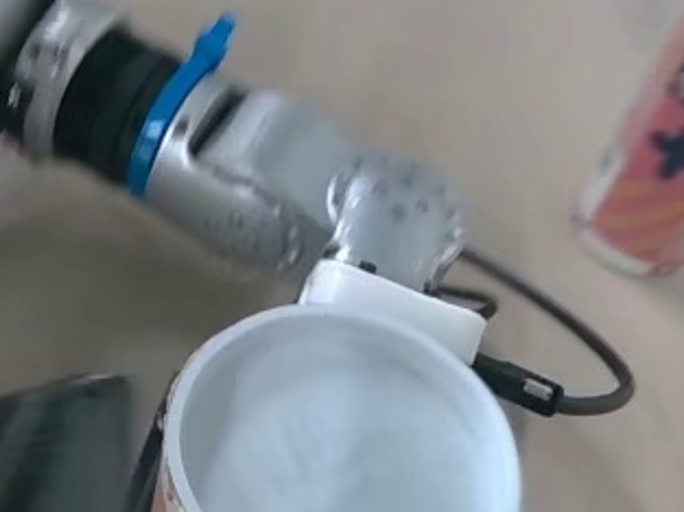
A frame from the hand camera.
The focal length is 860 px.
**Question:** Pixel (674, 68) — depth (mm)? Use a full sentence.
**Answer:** Pixel (674, 68) appears at a camera distance of 368 mm.

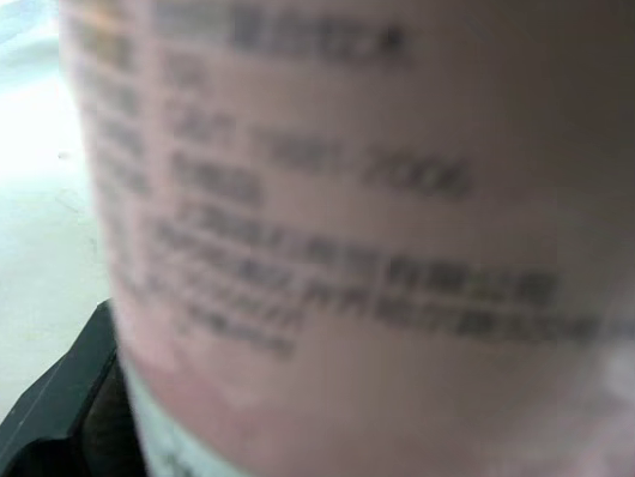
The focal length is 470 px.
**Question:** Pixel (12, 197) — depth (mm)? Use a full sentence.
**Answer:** Pixel (12, 197) appears at a camera distance of 152 mm.

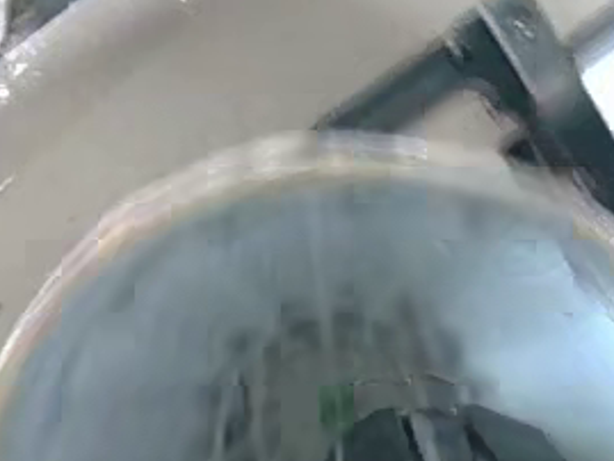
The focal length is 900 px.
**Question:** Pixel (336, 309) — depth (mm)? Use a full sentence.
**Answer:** Pixel (336, 309) appears at a camera distance of 125 mm.

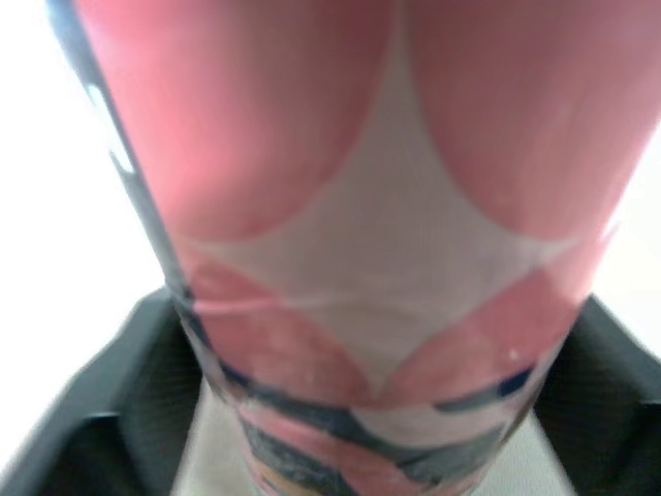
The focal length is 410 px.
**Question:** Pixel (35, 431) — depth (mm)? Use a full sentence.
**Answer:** Pixel (35, 431) appears at a camera distance of 56 mm.

